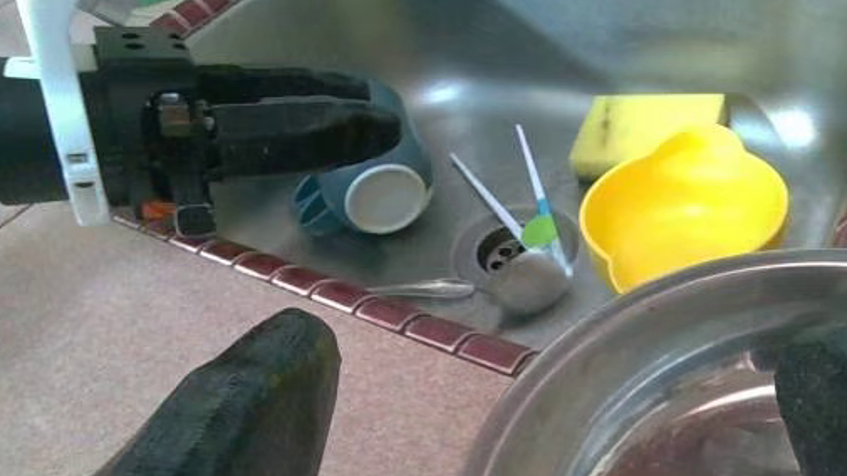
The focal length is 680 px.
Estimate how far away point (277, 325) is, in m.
0.09
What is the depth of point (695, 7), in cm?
40.7
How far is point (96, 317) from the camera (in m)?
0.23
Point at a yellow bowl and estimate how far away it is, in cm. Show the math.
Pixel: (690, 203)
Opposite edges: (584, 234), (776, 172)
Apparent span = √((776 - 584)² + (234 - 172)²) = 202 px
Physical span ≈ 10.2 cm
Depth = focal length · physical span / apparent span = 680 · 10.2 / 202 = 34.3 cm
